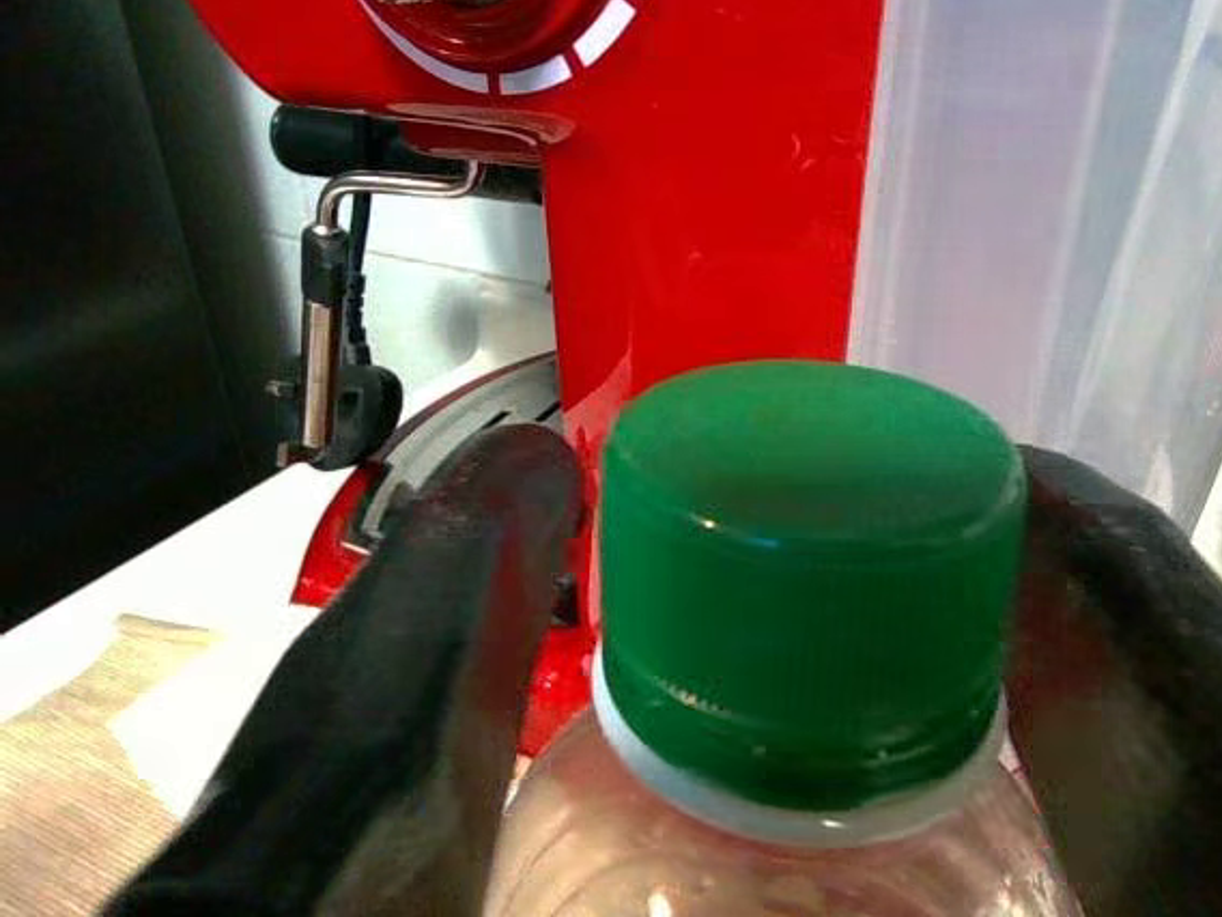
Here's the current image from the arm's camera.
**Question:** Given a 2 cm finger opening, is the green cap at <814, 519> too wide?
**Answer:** Yes.

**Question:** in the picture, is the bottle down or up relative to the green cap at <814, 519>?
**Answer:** Down.

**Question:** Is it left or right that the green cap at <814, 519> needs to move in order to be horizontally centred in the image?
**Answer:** Left.

